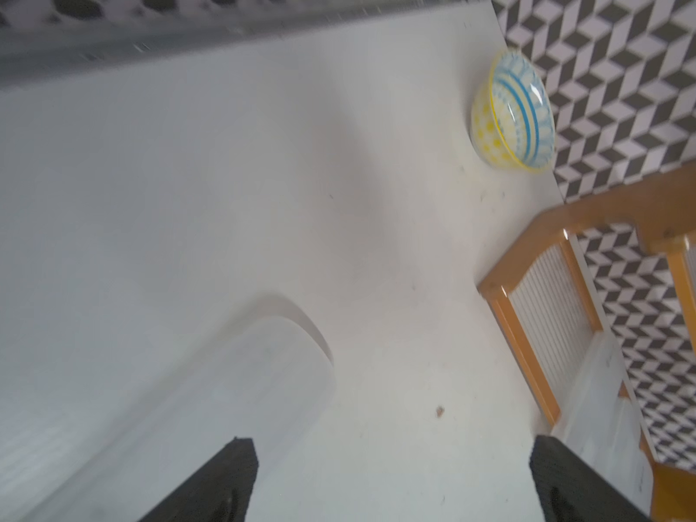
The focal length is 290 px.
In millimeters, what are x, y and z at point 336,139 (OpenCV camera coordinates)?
(-7, -98, 262)

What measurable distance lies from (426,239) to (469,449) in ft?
0.687

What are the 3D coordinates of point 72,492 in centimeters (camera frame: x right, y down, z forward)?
(-13.9, 11.0, 15.8)

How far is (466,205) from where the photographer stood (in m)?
0.328

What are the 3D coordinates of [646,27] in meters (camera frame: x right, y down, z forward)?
(0.344, -0.254, 0.317)

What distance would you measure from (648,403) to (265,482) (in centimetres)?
74.8

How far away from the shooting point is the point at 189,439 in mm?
181

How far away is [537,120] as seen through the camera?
0.337m

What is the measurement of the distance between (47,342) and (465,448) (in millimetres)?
331

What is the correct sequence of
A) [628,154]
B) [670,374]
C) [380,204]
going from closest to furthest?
[380,204] → [628,154] → [670,374]

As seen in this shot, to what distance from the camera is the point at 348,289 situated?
24.6 cm

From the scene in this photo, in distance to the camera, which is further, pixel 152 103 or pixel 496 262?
pixel 496 262

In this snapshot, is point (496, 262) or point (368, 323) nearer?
point (368, 323)

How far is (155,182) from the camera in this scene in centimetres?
19.8

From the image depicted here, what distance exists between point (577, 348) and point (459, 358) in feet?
0.776

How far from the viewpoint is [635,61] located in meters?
0.334

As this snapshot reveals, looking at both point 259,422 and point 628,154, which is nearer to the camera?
point 259,422

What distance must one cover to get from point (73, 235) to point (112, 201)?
2.5 cm

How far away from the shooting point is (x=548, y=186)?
42.4 cm

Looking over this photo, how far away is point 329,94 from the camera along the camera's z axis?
10.47 inches

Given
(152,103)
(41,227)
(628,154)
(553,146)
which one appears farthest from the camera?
(628,154)

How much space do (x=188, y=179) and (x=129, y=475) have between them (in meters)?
0.165

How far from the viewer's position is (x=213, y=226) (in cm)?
20.8
